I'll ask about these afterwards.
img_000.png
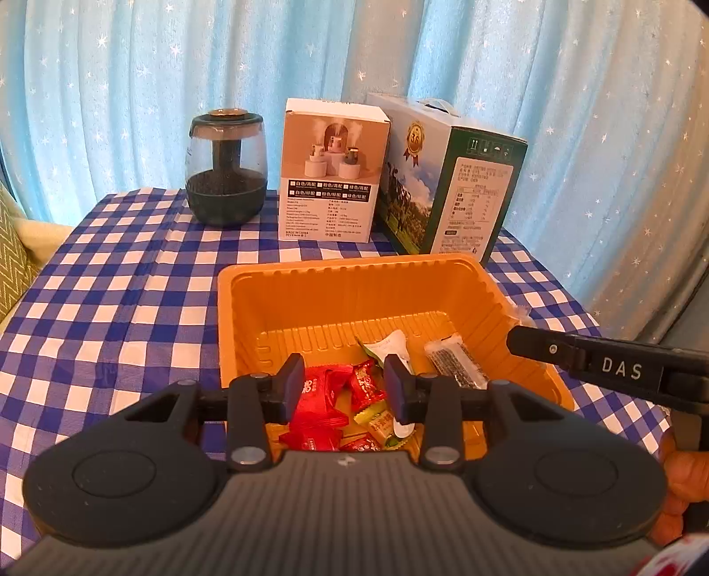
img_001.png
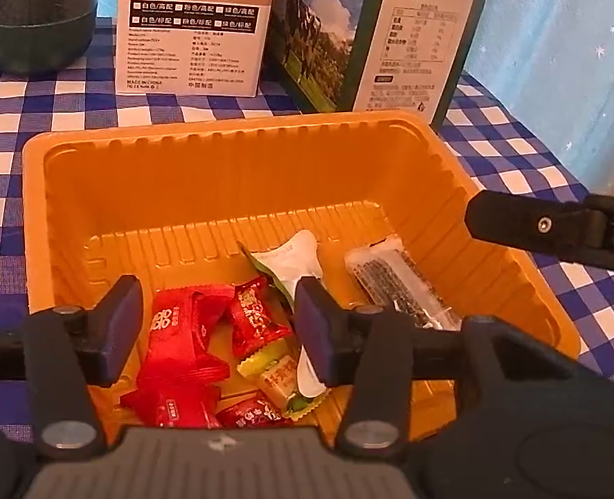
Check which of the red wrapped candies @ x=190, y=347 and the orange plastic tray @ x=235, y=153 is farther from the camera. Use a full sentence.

Looking at the red wrapped candies @ x=190, y=347 and the orange plastic tray @ x=235, y=153, the one further back is the orange plastic tray.

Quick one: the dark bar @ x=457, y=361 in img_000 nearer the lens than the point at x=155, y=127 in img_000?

yes

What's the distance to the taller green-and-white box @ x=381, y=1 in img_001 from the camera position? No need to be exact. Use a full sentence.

In camera coordinates, the taller green-and-white box @ x=381, y=1 in img_001 has a depth of 14 inches.

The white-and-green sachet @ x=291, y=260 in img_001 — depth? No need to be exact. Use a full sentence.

The depth of the white-and-green sachet @ x=291, y=260 in img_001 is 12 inches.

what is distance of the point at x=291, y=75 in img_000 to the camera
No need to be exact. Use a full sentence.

The point at x=291, y=75 in img_000 has a depth from the camera of 25 inches.

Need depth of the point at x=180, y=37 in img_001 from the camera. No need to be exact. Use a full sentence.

Seen from the camera, the point at x=180, y=37 in img_001 lies at a depth of 16 inches.

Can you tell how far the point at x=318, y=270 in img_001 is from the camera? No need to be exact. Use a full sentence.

The depth at the point at x=318, y=270 in img_001 is 12 inches.

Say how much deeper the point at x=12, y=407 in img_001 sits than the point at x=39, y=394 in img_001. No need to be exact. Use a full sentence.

The depth of the point at x=12, y=407 in img_001 minus the depth of the point at x=39, y=394 in img_001 comes out to 6 inches.

